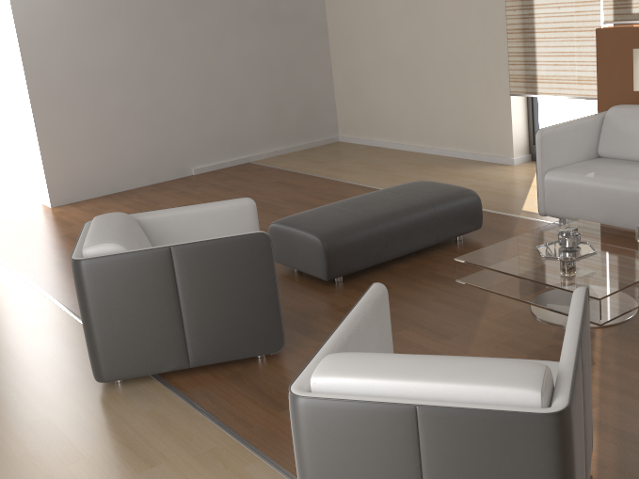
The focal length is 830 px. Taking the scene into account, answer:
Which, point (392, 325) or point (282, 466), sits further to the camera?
point (392, 325)

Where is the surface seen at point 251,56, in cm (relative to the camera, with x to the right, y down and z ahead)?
(-72, -195, 885)

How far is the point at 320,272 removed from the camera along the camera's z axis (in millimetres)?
4945

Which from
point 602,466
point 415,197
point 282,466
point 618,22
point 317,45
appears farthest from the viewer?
point 317,45

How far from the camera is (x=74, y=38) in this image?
7768mm

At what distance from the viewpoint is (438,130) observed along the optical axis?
825 cm

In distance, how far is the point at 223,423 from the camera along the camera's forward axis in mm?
3540

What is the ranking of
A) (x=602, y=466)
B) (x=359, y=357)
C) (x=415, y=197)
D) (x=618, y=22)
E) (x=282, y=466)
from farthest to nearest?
1. (x=618, y=22)
2. (x=415, y=197)
3. (x=282, y=466)
4. (x=602, y=466)
5. (x=359, y=357)

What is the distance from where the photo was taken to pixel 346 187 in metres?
7.39

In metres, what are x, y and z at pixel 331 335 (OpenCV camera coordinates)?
(0.04, 0.30, 2.63)

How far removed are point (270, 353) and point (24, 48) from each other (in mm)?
4825

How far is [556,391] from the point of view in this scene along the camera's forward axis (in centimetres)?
214

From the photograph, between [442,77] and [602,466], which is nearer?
[602,466]

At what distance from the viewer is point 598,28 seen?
631 cm

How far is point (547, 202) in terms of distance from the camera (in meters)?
5.61

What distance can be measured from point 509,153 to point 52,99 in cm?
425

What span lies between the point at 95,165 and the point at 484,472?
664 centimetres

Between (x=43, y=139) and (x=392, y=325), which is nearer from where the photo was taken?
(x=392, y=325)

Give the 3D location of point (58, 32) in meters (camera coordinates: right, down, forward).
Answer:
(-2.40, -1.91, 7.68)

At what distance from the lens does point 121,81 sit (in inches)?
319

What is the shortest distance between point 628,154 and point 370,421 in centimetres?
410

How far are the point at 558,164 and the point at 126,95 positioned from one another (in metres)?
4.41

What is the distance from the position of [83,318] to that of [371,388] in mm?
2024
